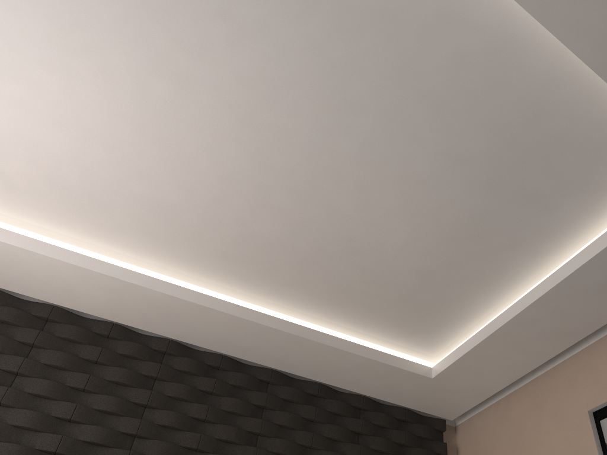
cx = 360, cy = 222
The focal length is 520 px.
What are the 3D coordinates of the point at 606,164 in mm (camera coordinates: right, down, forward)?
(1257, -293, 2665)

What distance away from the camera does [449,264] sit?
331 cm

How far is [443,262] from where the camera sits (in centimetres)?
330

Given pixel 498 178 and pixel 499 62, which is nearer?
pixel 499 62

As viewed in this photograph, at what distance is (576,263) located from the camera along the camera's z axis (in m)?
3.01

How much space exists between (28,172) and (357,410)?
288 centimetres

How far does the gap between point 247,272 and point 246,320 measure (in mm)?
346

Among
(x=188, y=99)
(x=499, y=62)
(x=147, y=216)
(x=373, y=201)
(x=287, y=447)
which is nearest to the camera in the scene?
(x=499, y=62)

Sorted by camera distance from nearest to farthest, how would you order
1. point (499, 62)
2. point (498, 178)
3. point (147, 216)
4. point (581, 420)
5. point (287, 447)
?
point (499, 62) < point (498, 178) < point (147, 216) < point (581, 420) < point (287, 447)

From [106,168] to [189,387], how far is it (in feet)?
5.46

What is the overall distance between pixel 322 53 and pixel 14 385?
2.79 meters

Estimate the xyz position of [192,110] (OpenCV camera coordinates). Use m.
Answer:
(-0.83, -0.55, 2.58)

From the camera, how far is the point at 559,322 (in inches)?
133

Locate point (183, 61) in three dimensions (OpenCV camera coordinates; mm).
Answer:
(-810, -736, 2384)

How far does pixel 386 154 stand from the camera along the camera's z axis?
270 centimetres

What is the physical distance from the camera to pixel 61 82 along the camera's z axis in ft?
8.22

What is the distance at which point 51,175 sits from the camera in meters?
2.95

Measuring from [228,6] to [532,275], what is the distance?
7.75 ft

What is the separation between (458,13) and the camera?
2150mm

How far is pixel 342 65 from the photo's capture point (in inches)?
92.5

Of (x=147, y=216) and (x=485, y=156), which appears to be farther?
(x=147, y=216)

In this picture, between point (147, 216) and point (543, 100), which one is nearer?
point (543, 100)

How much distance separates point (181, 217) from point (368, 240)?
1.13 metres
